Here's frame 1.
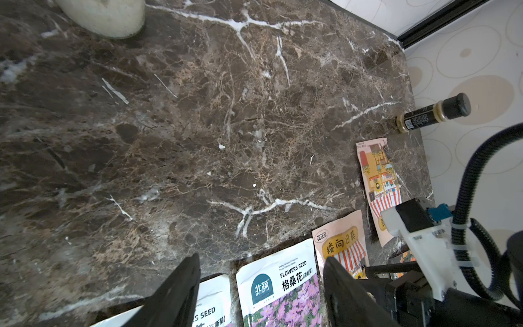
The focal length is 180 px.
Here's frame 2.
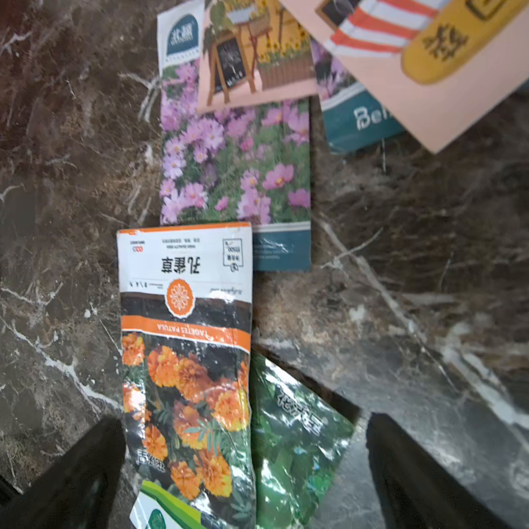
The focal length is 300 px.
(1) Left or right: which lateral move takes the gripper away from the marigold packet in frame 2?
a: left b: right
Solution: b
